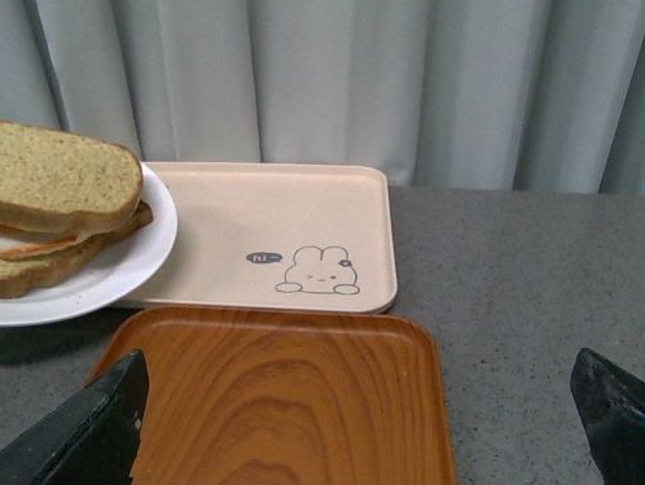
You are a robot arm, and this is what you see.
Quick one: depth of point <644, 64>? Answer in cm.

55.7 cm

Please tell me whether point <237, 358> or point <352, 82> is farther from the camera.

point <352, 82>

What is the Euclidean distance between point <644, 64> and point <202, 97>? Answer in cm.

47.8 cm

